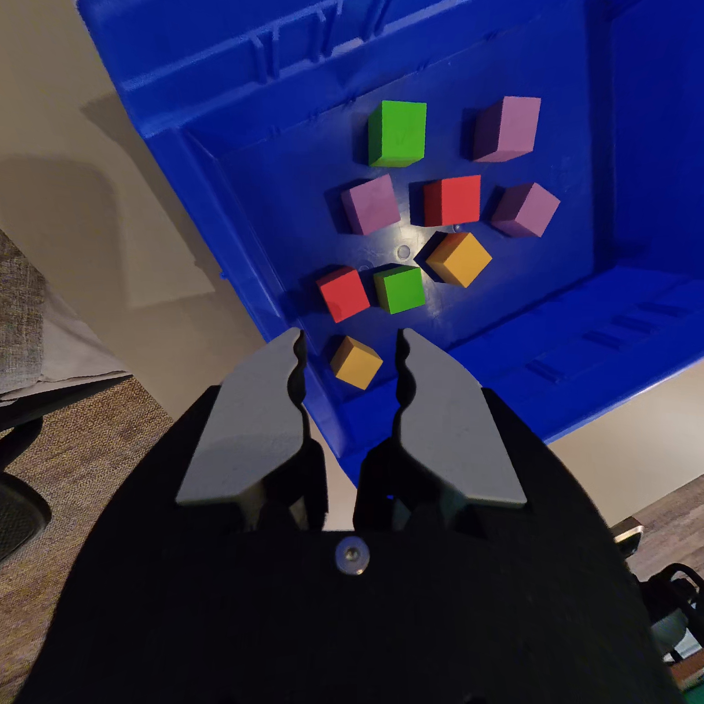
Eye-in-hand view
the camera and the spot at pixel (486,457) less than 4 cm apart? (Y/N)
N
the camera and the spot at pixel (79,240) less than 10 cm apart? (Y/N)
N
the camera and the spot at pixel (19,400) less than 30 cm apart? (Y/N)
N
